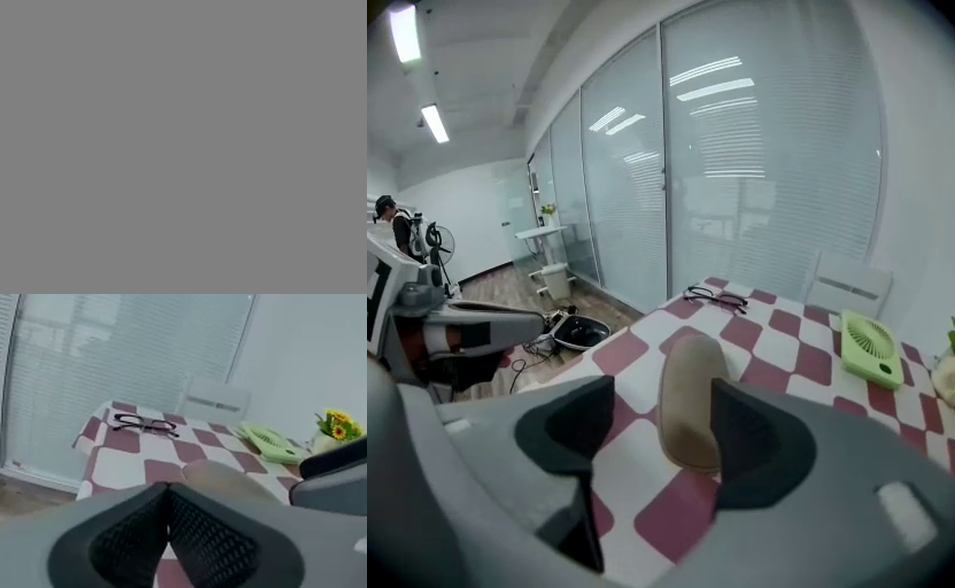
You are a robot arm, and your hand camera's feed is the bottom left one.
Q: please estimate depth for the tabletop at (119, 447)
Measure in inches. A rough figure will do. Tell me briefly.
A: The estimated depth of the tabletop at (119, 447) from the camera is 13 inches.
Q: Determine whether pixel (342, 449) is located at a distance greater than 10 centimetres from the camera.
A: Yes.
